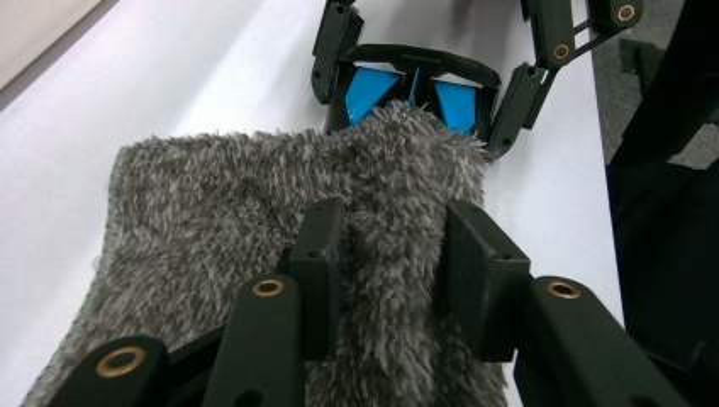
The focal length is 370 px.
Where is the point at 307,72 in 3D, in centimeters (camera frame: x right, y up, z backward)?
(-2.8, 7.1, -19.8)

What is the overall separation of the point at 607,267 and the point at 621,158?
1.252ft

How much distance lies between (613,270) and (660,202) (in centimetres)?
15.7

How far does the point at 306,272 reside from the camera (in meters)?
0.070

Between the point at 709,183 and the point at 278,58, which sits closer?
the point at 278,58

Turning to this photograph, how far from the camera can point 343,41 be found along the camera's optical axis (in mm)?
153

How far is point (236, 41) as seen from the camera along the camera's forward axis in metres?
0.210

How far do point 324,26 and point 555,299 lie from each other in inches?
5.27

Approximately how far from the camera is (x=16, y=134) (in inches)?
6.91

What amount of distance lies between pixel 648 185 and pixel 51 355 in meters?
0.368

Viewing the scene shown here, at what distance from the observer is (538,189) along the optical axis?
162 millimetres

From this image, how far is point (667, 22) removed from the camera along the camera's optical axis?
4.073 ft

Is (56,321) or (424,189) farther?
(56,321)

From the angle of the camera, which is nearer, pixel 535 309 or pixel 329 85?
pixel 535 309

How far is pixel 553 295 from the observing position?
0.065 metres

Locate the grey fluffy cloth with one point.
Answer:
(278, 211)

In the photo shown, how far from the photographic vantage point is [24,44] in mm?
185

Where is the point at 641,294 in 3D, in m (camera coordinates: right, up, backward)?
(0.154, -0.049, -0.199)
